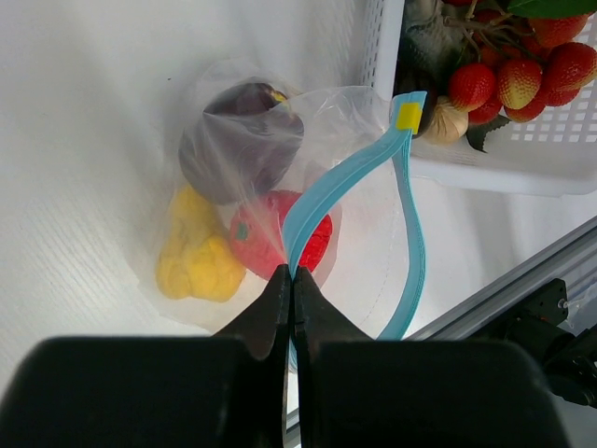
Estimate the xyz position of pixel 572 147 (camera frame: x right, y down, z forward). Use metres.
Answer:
(0.270, -0.079, 0.356)

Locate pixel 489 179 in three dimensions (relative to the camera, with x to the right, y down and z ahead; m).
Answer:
(0.150, -0.038, 0.287)

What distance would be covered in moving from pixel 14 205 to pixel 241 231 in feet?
0.551

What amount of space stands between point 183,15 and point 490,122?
31.2 cm

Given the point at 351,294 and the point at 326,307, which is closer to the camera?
the point at 326,307

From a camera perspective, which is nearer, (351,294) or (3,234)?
(3,234)

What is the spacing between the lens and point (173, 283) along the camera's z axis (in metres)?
0.263

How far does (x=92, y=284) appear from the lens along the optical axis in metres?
0.289

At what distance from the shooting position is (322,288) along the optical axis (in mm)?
369

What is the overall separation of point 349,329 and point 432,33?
0.999ft

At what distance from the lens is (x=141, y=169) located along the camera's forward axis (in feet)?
0.935

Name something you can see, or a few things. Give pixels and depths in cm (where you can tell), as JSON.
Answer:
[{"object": "yellow slider", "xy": [408, 117], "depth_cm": 15.3}, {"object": "bag", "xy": [326, 117]}]

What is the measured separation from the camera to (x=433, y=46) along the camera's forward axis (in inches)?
12.13

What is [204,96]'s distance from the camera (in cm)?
28.8

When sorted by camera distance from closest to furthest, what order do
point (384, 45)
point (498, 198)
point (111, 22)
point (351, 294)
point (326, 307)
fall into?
point (326, 307) < point (384, 45) < point (111, 22) < point (351, 294) < point (498, 198)

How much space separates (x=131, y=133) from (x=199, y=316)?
164 millimetres

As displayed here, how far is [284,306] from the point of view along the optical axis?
9.9cm

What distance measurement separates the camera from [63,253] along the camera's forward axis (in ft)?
0.910
